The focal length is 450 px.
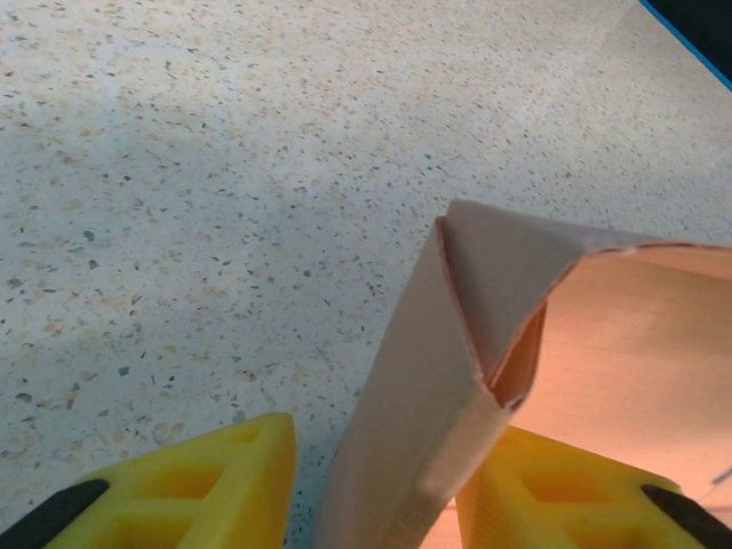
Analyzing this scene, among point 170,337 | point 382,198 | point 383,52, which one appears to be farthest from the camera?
point 383,52

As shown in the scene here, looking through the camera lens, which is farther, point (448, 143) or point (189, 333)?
point (448, 143)

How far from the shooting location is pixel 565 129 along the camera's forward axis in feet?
1.065

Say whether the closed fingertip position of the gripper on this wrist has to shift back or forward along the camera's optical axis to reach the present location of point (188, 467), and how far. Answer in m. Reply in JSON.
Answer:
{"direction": "back", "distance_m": 0.023}

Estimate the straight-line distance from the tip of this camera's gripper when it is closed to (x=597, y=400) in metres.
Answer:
0.070

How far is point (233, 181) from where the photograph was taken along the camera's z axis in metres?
0.192

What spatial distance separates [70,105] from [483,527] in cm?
21.0

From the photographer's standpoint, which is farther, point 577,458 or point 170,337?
point 170,337

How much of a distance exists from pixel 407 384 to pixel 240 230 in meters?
0.126

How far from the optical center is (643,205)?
1.020ft

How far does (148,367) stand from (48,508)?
0.090 m

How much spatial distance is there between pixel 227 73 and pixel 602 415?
8.72 inches

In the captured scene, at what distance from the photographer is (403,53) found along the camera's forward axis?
0.297 metres

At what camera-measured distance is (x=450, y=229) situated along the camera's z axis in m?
0.078

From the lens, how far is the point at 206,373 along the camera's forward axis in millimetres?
148

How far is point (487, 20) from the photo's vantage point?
373 mm

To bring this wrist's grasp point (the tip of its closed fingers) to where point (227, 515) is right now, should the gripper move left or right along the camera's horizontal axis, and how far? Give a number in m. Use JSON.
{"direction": "left", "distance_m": 0.019}

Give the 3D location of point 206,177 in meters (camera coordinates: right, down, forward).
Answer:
(-0.067, -0.041, 0.188)

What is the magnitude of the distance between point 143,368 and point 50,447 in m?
0.031

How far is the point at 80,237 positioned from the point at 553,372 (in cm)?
15.9

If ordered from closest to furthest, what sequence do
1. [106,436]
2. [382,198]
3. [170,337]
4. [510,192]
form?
[106,436]
[170,337]
[382,198]
[510,192]

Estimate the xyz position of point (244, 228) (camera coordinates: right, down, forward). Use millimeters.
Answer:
(-50, -19, 182)

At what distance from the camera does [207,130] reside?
0.201m

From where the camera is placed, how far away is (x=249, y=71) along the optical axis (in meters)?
0.232

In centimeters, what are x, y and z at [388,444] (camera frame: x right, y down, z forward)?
(0.4, 3.0, 7.8)

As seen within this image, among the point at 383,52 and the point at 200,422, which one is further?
the point at 383,52

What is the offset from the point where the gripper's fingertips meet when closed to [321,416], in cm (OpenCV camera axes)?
(-1.7, 1.6, 6.2)
